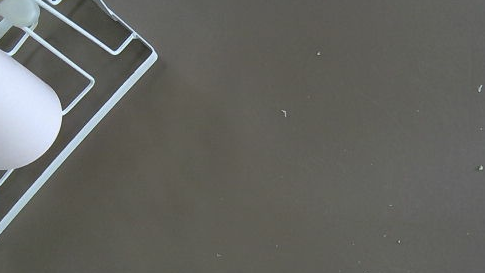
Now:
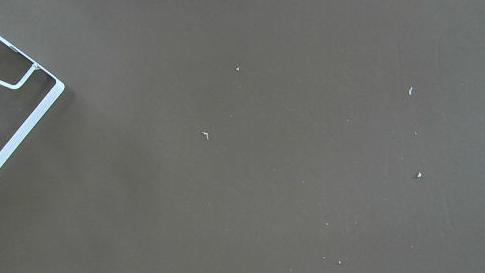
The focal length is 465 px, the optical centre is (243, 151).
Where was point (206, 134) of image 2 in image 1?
[285, 112]
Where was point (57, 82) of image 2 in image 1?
[152, 52]
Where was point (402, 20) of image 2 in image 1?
[478, 22]
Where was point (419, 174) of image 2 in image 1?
[481, 167]
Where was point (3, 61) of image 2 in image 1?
[104, 28]
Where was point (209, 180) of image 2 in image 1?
[284, 155]
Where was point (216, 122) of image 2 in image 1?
[295, 102]
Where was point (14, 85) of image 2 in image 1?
[114, 51]
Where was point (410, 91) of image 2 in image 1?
[479, 89]
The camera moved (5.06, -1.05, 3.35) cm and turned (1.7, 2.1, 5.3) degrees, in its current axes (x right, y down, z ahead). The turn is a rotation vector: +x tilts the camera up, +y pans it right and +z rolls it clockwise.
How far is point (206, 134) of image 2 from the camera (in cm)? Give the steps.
Match in image 1: (285, 112)
Lens distortion: small
Corrected for the turn = (285, 112) rotated by (-1.7, -2.1, -5.3) degrees = (265, 123)
Shift in x = 265 − 206 = 59 px
Pixels from centre = 265 − 243 = 22 px
Depth = (focal length × move right − pixels from centre × move ahead) ÷ shift = (465 × 5.06 − 22 × 3.35) ÷ 59 = (2352.9 − 73.7) ÷ 59 = 2279.2 ÷ 59 = 38.6 cm
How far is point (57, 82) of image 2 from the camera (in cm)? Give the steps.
Match in image 1: (152, 52)
Lens distortion: small
Corrected for the turn = (152, 52) rotated by (-1.7, -2.1, -5.3) degrees = (127, 75)
Shift in x = 127 − 57 = 70 px
Pixels from centre = 127 − 243 = -116 px
Depth = (focal length × move right − pixels from centre × move ahead) ÷ shift = (465 × 5.06 − (-116) × 3.35) ÷ 70 = (2352.9 − (-388.6)) ÷ 70 = 2741.5 ÷ 70 = 39.2 cm
